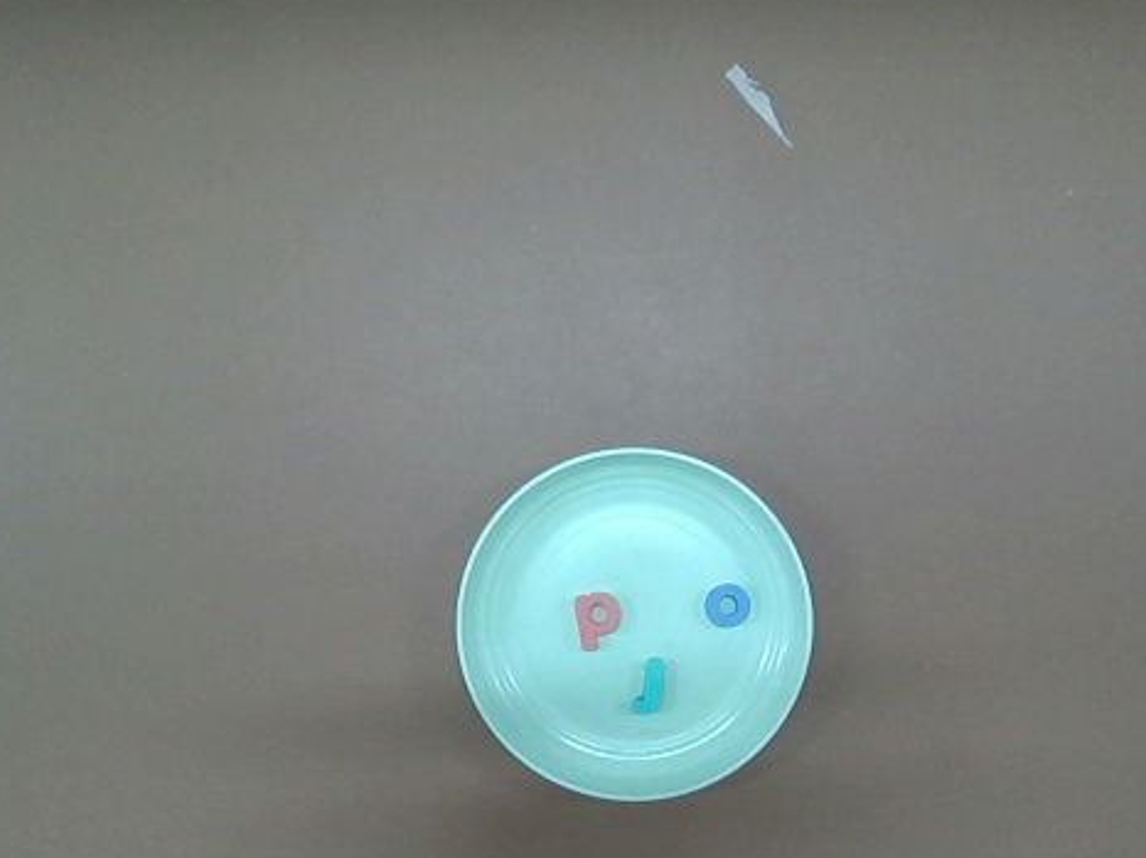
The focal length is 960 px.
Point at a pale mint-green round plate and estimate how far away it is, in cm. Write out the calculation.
Location: (635, 554)
Edge pixels: (458, 624), (812, 624)
Apparent span = 812 - 458 = 354 px
Actual span ~ 19.5 cm
Distance from the camera = focal length * actual span / apparent span = 960 * 19.5 / 354 = 52.9 cm
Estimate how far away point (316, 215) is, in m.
0.533
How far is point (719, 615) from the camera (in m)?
0.543
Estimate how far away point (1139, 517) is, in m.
0.547
